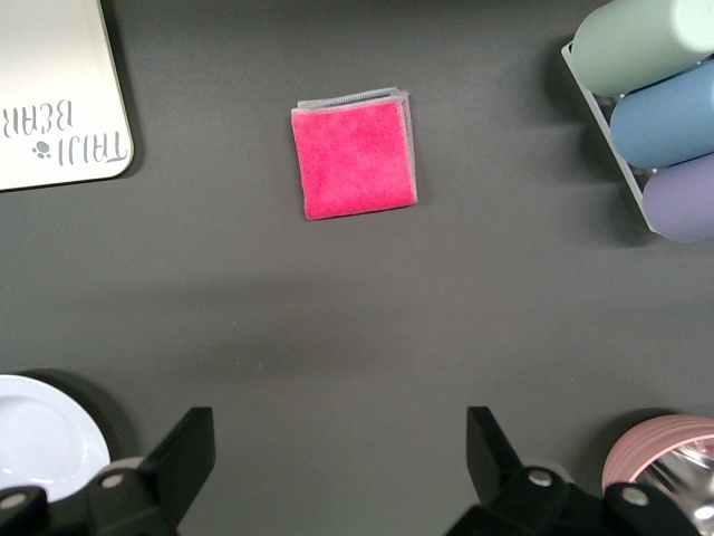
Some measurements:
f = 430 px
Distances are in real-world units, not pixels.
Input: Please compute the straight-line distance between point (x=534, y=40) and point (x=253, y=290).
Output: 40.6 centimeters
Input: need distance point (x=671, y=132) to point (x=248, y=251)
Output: 42.0 centimeters
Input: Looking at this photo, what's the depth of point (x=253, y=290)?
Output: 50.8 centimeters
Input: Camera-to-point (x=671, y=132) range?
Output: 34.7 centimeters
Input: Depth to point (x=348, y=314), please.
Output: 51.1 centimeters
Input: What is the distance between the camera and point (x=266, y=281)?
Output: 50.5 centimeters
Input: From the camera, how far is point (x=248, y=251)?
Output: 49.8 centimeters
